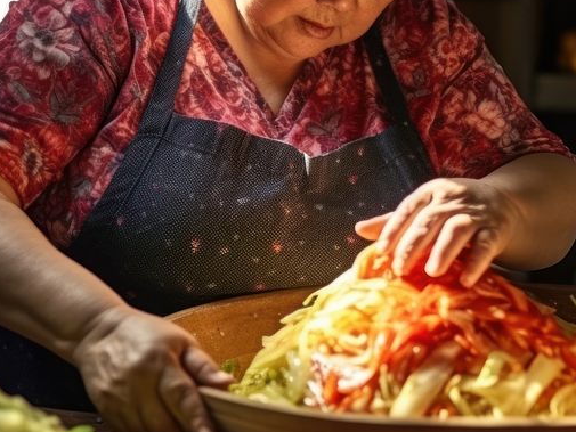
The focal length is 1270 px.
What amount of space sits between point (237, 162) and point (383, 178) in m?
0.30

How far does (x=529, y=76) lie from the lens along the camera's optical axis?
505cm

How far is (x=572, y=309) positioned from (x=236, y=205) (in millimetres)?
610

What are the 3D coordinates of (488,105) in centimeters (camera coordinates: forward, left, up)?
(245, -39, 21)

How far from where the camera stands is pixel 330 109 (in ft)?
7.83

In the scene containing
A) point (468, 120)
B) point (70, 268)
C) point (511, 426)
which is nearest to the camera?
point (511, 426)

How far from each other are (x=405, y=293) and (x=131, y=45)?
2.35ft

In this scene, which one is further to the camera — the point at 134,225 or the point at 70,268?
the point at 134,225

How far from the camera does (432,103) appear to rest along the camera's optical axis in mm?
2444

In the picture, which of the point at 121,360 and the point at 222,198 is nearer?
the point at 121,360

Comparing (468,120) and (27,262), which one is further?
(468,120)

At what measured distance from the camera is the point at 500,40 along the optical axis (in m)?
5.17

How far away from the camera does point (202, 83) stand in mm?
2276

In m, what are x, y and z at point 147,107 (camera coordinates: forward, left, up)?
(2.21, 0.24, 0.19)

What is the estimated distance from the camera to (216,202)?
2192mm

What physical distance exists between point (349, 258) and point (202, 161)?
1.08 ft

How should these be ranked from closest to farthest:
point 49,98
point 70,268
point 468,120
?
point 70,268, point 49,98, point 468,120

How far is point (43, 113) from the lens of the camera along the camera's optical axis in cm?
205

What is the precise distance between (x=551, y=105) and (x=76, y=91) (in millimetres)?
3233

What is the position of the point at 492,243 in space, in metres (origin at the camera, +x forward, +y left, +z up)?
(1.93, -0.31, -0.04)

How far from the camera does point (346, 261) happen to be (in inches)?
90.7

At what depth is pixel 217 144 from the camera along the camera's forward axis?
7.26 ft
